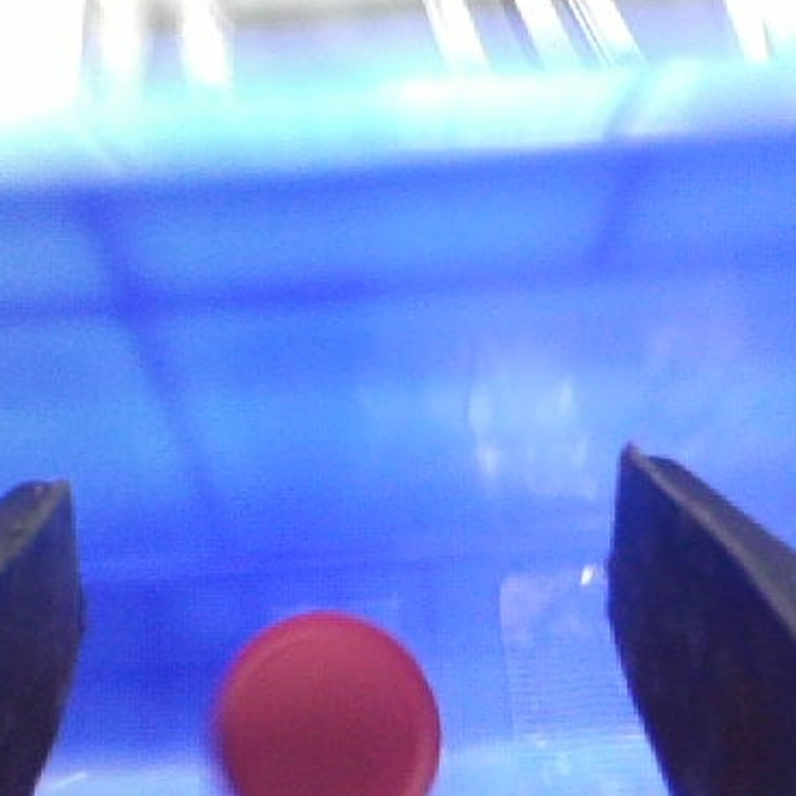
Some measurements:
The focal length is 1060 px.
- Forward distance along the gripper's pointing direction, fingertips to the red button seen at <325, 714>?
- 54 mm from the fingertips.
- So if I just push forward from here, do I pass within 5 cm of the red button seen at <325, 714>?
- No.
